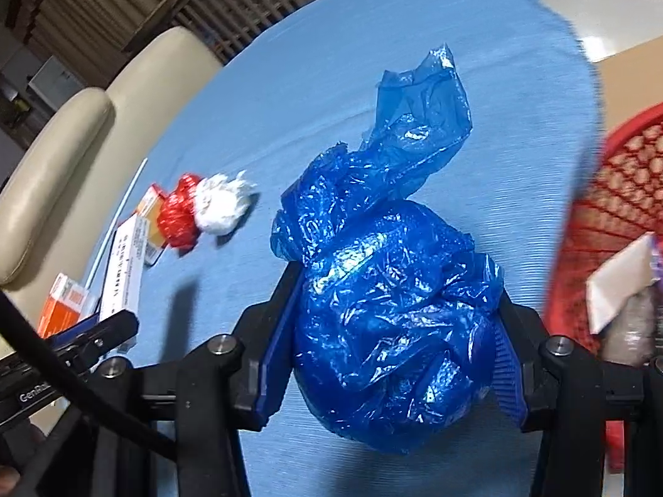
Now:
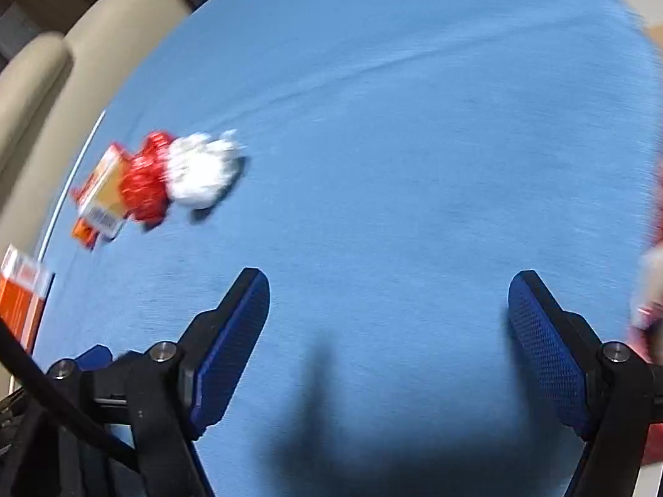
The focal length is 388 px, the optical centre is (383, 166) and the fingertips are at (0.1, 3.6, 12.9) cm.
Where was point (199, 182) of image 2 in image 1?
[220, 214]
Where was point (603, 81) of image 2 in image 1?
[532, 107]
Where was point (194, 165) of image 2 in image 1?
[215, 199]
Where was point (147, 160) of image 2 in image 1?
[179, 197]
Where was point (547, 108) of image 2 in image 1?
[483, 137]
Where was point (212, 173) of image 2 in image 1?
[230, 206]
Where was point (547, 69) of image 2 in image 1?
[488, 102]
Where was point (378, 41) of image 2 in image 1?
[365, 89]
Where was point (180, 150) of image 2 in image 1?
[205, 188]
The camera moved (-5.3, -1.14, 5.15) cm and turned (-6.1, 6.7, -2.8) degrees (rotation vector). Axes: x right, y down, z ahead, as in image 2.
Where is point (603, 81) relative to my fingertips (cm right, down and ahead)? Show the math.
In image 1: (532, 107)
Lens distortion: too large to triangulate
Depth by eye ≈ 19.2 cm
Right of the camera ≈ 12.5 cm
Down from the camera ≈ -4.9 cm
Offset = (right, down, depth) − fingertips = (12.5, -4.9, 19.2) − (0.1, 3.6, 12.9) = (12.4, -8.5, 6.3) cm
If I closed now, would that point be between the fingertips? no
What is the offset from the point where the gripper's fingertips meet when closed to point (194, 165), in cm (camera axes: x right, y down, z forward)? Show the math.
In image 1: (215, 199)
Lens distortion: noticeable, but triangulation still works here
With the camera's turn undone = (215, 199) rotated by (6.1, -6.7, 2.8) degrees = (158, 148)
Shift in x = 158 − 194 = -36 px
Pixels from centre = 158 − 383 = -225 px
Depth = (focal length × move right − pixels from centre × move ahead) / shift = (388 × (-5.3) − (-225) × 5.15) / (-36) = (-2056.4 − (-1158.75)) / (-36) = -897.65 / (-36) = 24.9 cm
Right of the camera ≈ -13.2 cm
Down from the camera ≈ -0.1 cm
Offset = (right, down, depth) − fingertips = (-13.2, -0.1, 24.9) − (0.1, 3.6, 12.9) = (-13.3, -3.7, 12.0) cm
If I closed now, would that point be between the fingertips? no
